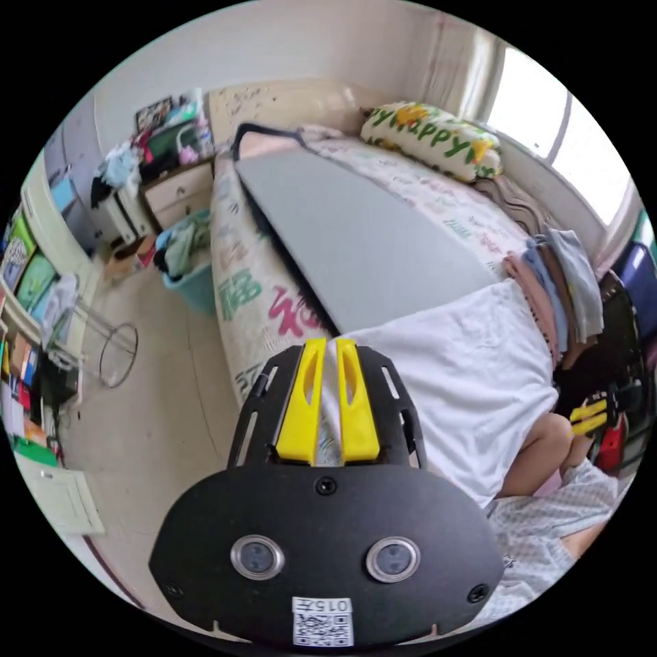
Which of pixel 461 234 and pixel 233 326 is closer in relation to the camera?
pixel 233 326

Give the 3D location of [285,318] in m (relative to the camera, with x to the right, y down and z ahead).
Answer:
(-0.080, -0.030, 0.344)

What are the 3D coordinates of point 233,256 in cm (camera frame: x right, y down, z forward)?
(-24.6, -20.1, 43.2)

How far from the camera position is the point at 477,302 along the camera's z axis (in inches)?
14.89

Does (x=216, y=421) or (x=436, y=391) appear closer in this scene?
(x=436, y=391)

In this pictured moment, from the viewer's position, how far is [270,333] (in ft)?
1.08

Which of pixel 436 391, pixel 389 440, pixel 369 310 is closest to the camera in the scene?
pixel 389 440

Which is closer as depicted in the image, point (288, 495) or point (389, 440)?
point (288, 495)

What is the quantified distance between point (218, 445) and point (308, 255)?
0.83 metres

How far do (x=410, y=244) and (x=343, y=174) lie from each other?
0.55 m

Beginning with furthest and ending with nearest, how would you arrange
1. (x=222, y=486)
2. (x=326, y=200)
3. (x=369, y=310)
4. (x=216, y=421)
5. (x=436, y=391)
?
(x=216, y=421) > (x=326, y=200) > (x=369, y=310) > (x=436, y=391) > (x=222, y=486)

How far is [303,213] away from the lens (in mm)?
487

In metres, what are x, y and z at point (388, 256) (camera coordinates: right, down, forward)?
(0.138, -0.185, 0.419)

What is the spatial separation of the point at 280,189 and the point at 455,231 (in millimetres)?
650

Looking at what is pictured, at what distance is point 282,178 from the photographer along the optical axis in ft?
2.06

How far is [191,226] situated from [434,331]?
3.525 feet

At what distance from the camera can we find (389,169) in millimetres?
814

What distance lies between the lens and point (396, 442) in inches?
2.44

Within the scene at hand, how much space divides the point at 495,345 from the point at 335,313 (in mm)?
361

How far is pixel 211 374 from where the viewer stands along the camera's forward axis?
0.79m

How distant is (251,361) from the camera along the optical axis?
1.021 ft

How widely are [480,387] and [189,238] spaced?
1137 millimetres

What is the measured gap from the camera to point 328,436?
25.0 centimetres
